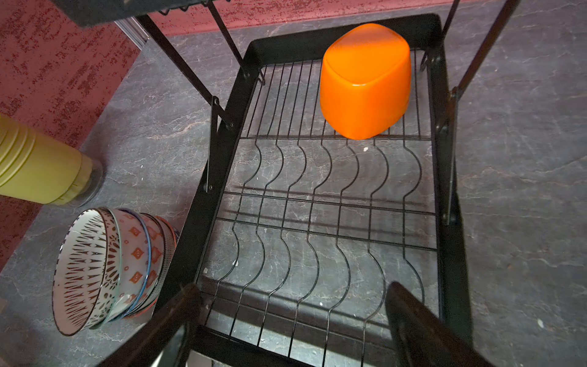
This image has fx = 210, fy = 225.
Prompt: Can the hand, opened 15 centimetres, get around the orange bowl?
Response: Yes.

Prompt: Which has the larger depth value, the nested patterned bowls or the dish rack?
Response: Checking the nested patterned bowls against the dish rack, the farther from the camera turns out to be the dish rack.

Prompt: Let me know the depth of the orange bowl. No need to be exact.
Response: Looking through the camera, the orange bowl is about 22 centimetres away.

